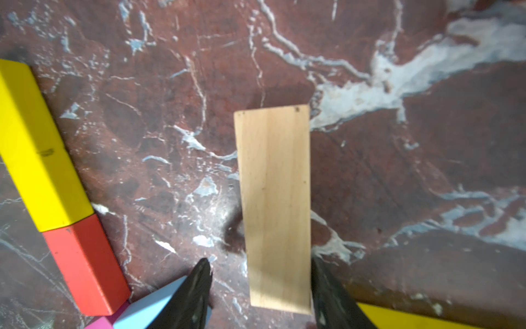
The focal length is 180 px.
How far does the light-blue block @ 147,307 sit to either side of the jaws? Left by 6.7 centimetres.
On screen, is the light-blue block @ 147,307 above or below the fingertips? Below.
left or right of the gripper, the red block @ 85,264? Left.
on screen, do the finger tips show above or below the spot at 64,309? Above.
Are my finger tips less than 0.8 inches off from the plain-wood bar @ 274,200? No.
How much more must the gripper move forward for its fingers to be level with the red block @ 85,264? About 1.2 centimetres.
